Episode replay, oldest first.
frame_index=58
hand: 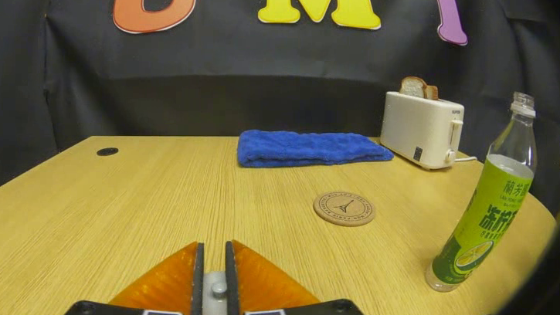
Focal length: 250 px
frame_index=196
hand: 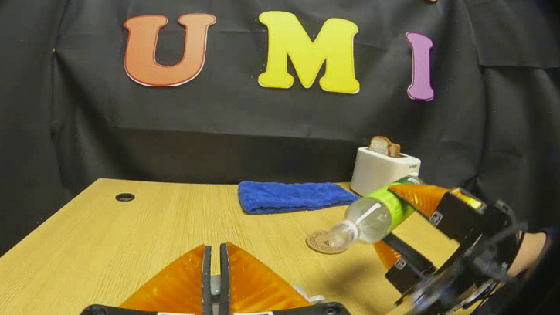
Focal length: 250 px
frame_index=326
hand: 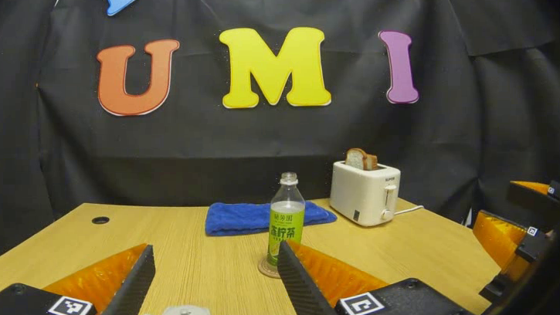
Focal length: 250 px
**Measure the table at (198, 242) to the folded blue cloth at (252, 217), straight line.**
Looks like 15.0 cm.

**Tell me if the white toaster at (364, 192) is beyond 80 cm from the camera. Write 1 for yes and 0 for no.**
0

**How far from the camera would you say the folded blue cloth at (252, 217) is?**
Maybe 59.2 cm.

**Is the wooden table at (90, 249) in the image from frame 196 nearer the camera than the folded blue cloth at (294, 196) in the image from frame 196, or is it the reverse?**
The wooden table, it seems.

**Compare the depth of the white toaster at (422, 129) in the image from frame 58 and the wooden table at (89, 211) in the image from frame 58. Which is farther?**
The farther one is the white toaster.

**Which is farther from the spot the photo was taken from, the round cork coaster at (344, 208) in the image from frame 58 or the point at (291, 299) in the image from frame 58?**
My answer is the round cork coaster at (344, 208) in the image from frame 58.

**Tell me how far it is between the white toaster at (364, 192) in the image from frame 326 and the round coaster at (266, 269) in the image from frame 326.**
Roughly 29.6 cm.

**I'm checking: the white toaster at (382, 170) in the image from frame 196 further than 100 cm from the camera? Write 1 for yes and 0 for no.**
0

